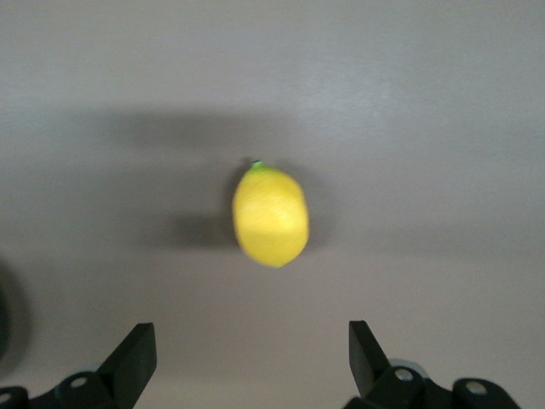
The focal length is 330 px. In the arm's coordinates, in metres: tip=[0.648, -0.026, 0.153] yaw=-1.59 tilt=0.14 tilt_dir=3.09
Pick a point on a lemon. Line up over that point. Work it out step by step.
Lemon: pixel (270, 215)
Spot straight below the gripper: (260, 245)
Offset right in the picture ≈ 0.008 m
Offset up in the picture ≈ 0.026 m
Picture right, in the arm's axes = (cos(yaw), sin(yaw)) = (cos(-1.59), sin(-1.59)) = (-0.019, -1.000)
Picture up, in the arm's axes = (-sin(yaw), cos(yaw)) = (1.000, -0.019)
Move = offset right × picture right + offset up × picture up = 0.008 × (-0.019, -1.000) + 0.026 × (1.000, -0.019) = (0.026, -0.008) m
New position = tip + move = (0.648, -0.026) + (0.026, -0.008) = (0.674, -0.034) m
Distance to move = √(0.026² + (-0.008)²) = 0.027 m
Lined up before the move (within 0.02 m)? 0.027 ≥ 0.02, so no
